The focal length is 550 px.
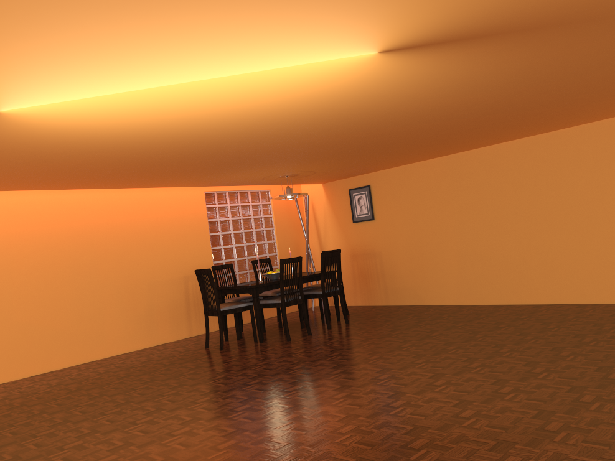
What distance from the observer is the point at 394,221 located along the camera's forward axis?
22.5 feet

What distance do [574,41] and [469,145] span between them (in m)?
3.14

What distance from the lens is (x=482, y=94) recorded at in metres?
3.44

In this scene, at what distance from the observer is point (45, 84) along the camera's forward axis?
229 centimetres

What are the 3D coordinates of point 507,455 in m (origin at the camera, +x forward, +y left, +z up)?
(2.16, -0.78, -0.89)

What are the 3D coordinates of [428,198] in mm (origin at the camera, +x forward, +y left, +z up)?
(6495, -1427, 374)

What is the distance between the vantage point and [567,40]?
8.40ft

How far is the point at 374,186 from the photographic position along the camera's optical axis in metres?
7.05

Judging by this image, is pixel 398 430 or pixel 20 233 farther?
pixel 20 233

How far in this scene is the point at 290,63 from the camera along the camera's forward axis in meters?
2.41

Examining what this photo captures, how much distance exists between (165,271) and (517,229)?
12.8 feet

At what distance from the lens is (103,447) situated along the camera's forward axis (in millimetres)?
2897

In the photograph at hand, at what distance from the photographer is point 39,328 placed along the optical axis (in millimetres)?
5348

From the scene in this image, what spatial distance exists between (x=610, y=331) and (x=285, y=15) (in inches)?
138

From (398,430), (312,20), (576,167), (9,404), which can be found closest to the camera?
(312,20)

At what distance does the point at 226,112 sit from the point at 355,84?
750mm

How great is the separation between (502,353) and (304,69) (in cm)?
245

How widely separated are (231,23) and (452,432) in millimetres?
1948

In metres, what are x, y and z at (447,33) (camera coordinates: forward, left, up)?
(2.27, -0.58, 0.81)

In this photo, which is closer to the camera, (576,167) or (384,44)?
(384,44)

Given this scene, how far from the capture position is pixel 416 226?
6.64 metres

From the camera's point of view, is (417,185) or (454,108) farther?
(417,185)

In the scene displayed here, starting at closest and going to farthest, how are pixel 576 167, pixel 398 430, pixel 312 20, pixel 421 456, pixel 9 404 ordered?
pixel 312 20 < pixel 421 456 < pixel 398 430 < pixel 9 404 < pixel 576 167
